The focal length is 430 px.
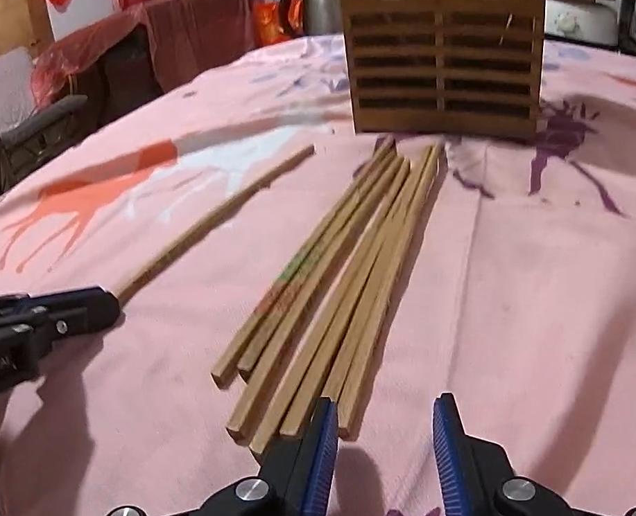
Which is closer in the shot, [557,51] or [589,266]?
[589,266]

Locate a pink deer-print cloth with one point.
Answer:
(630, 308)

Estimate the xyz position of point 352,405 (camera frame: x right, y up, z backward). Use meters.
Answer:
(0.011, -0.048, -0.133)

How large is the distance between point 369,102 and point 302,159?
2.75 inches

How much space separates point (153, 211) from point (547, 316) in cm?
25.4

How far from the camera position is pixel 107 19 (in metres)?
1.509

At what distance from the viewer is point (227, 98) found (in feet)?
1.661

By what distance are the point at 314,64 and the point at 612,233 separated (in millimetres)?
524

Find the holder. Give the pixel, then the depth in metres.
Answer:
[446,59], 0.272 metres

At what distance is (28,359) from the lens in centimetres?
13.9

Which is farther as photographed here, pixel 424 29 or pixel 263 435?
pixel 424 29

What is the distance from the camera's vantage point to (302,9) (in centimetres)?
103.3

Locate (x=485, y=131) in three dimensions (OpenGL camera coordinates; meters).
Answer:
(0.120, 0.096, -0.288)

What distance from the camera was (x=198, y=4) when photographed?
5.487 feet

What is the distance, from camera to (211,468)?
125 mm

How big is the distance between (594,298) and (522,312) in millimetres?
32

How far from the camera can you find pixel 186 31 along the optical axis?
5.437ft

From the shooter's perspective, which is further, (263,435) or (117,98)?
(117,98)

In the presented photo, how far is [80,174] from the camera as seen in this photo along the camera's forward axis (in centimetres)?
37.1
